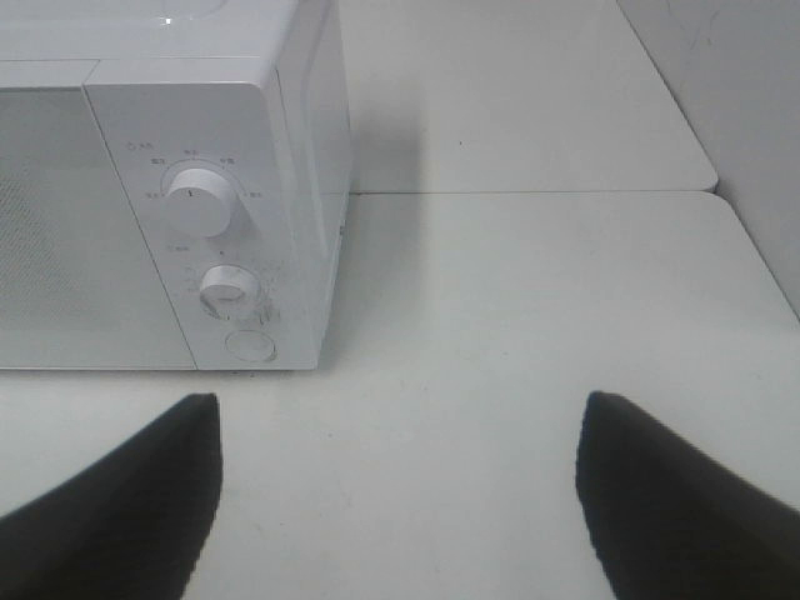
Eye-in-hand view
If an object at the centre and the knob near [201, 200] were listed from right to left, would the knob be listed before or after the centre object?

After

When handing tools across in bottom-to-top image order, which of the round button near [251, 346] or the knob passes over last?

The knob

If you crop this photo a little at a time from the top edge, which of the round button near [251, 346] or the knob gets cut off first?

The knob

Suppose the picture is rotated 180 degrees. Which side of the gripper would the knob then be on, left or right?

Right

